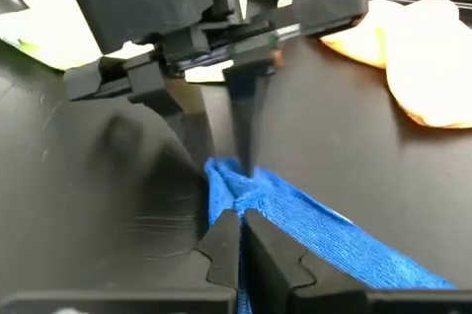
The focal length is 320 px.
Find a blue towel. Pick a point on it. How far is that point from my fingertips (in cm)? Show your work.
Where the fingertips would meet: at (238, 222), depth ≈ 10.9 cm
Blue towel: at (230, 190), depth ≈ 20.3 cm
Forward = object depth - fingertip depth = 20.3 - 10.9 = 9.4 cm
Right of the fingertips ≈ 0.4 cm
Down from the fingertips ≈ -0.4 cm
Total distance = √(forward² + right² + down²) = √(9.4² + 0.4² + (-0.4)²) = 9.4 cm
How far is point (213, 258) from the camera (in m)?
0.07
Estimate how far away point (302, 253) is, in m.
0.07
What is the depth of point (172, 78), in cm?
19.7
